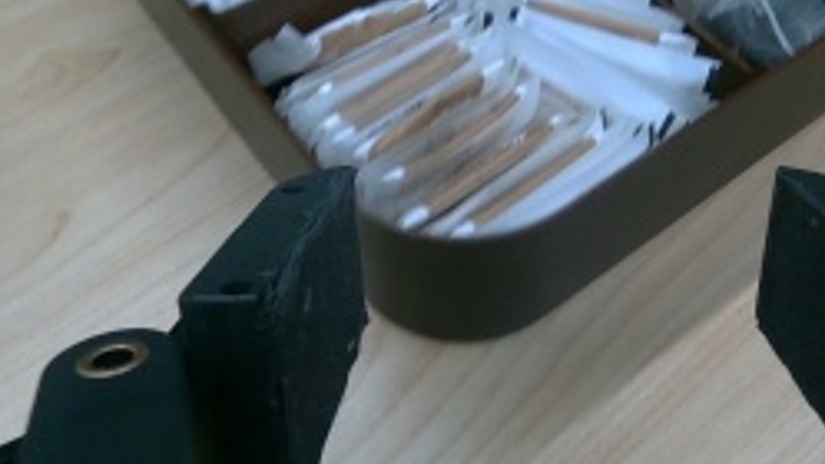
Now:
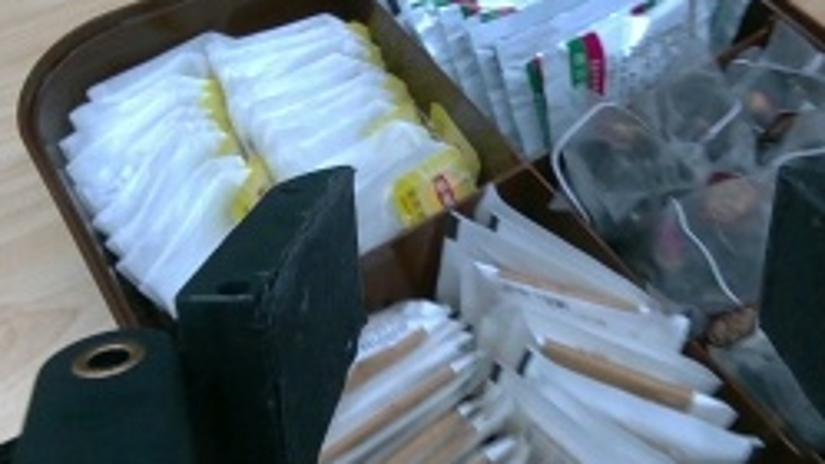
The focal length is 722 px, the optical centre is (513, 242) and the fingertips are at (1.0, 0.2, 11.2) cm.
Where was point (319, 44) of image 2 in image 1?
out of view
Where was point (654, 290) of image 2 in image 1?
out of view
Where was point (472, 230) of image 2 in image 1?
out of view
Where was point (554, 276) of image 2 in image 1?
out of view
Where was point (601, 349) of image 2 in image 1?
[578, 3]
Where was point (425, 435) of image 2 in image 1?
[427, 60]
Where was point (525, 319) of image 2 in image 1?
out of view
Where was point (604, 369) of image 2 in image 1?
[582, 15]
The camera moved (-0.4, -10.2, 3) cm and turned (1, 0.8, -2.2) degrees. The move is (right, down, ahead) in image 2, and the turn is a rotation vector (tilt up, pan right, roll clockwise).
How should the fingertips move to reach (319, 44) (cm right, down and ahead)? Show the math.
Same point in image 1: out of view, so can't triangulate
Estimated depth ~ 27.5 cm
Right of the camera = (x - centre x) * depth / focal length = (319 - 513) * 27.5 / 722 = -7.4 cm
Down from the camera = (y - centre y) * depth / focal length = (44 - 242) * 27.5 / 722 = -7.5 cm
Offset = (right, down, depth) - fingertips = (-7.4, -7.5, 27.5) - (1.0, 0.2, 11.2) = (-8.4, -7.7, 16.3) cm
Between the fingers? no
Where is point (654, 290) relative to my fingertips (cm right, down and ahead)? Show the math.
Same point in image 1: out of view, so can't triangulate
Estimated depth ~ 20.9 cm
Right of the camera = (x - centre x) * depth / focal length = (654 - 513) * 20.9 / 722 = 4.1 cm
Down from the camera = (y - centre y) * depth / focal length = (290 - 242) * 20.9 / 722 = 1.4 cm
Offset = (right, down, depth) - fingertips = (4.1, 1.4, 20.9) - (1.0, 0.2, 11.2) = (3.1, 1.2, 9.7) cm
Between the fingers? no
